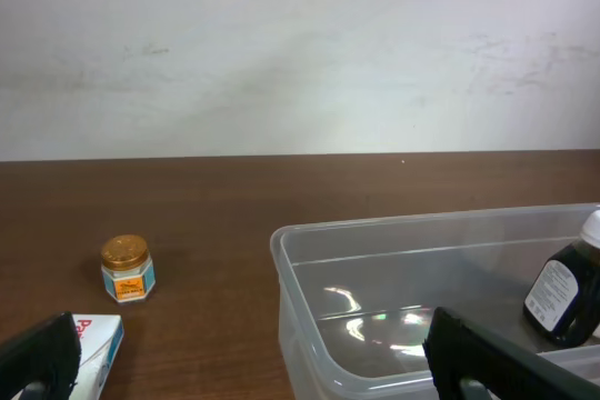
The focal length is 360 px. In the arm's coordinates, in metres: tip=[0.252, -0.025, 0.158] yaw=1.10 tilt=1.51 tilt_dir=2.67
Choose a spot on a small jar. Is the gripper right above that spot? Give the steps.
Small jar: pixel (128, 268)
Spot straight below the gripper: below the picture
Offset right in the picture ≈ -0.104 m
Offset up in the picture ≈ 0.171 m
Picture right, in the arm's axes = (cos(yaw), sin(yaw)) = (cos(1.10), sin(1.10)) = (0.454, 0.891)
Picture up, in the arm's axes = (-sin(yaw), cos(yaw)) = (-0.891, 0.454)
Move = offset right * picture right + offset up * picture up = -0.104 * (0.454, 0.891) + 0.171 * (-0.891, 0.454) = (-0.200, -0.015) m
Target = tip + move = (0.252, -0.025) + (-0.200, -0.015) = (0.052, -0.040) m
Length of the move = sqrt((-0.200)^2 + (-0.015)^2) = 0.201 m
Lined up (within 0.02 m)? 0.201 >= 0.02, so no
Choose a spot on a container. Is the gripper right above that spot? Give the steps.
Container: pixel (370, 271)
Spot straight below the gripper: below the picture
Offset right in the picture ≈ 0.098 m
Offset up in the picture ≈ 0.163 m
Picture right, in the arm's axes = (cos(yaw), sin(yaw)) = (cos(1.10), sin(1.10)) = (0.454, 0.891)
Picture up, in the arm's axes = (-sin(yaw), cos(yaw)) = (-0.891, 0.454)
Move = offset right * picture right + offset up * picture up = 0.098 * (0.454, 0.891) + 0.163 * (-0.891, 0.454) = (-0.101, 0.161) m
Target = tip + move = (0.252, -0.025) + (-0.101, 0.161) = (0.151, 0.136) m
Length of the move = sqrt((-0.101)^2 + 0.161^2) = 0.190 m
Lined up (within 0.02 m)? 0.190 >= 0.02, so no
